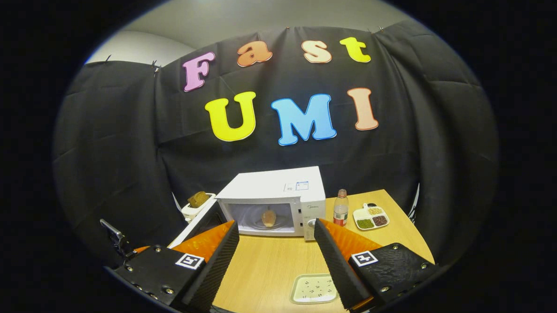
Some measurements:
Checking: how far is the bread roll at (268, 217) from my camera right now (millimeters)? 615 mm
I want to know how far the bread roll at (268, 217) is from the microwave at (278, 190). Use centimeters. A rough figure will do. 20 cm
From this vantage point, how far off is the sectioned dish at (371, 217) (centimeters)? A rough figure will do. 54 cm
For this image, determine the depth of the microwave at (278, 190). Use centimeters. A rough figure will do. 53 cm
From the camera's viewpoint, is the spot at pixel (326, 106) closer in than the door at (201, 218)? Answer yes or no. no
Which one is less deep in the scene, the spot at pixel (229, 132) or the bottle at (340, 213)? the bottle at (340, 213)
